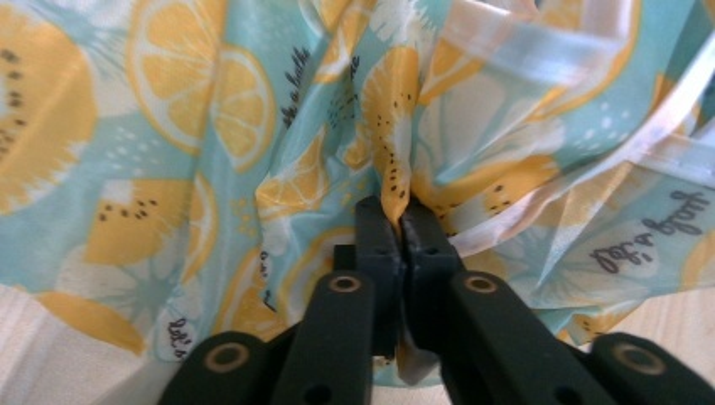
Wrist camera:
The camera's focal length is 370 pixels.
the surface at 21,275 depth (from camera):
9.8 centimeters
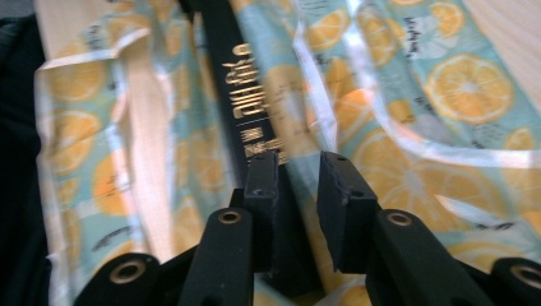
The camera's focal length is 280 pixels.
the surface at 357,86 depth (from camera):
19.5 centimeters
